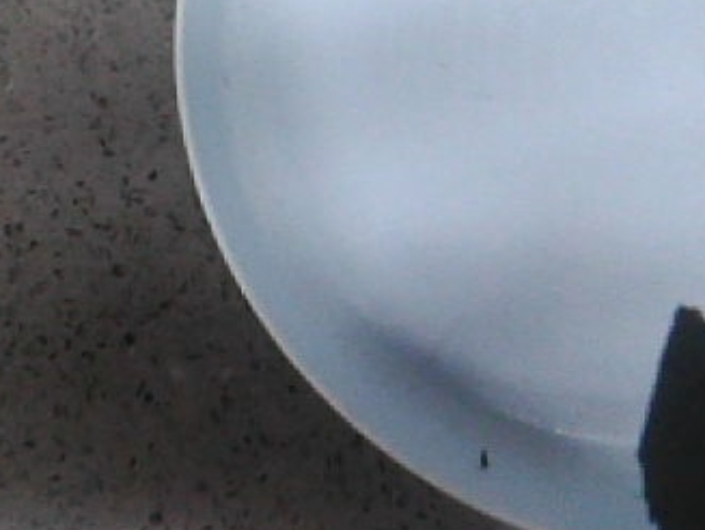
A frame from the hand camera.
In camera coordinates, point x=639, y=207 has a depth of 21.0 cm.
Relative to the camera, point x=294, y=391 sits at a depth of 20.4 cm.
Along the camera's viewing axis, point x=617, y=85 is 21.2 cm out.
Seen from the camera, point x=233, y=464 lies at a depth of 20.2 cm.
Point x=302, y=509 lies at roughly 20.2 cm from the camera.
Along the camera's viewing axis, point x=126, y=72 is 20.7 cm out.
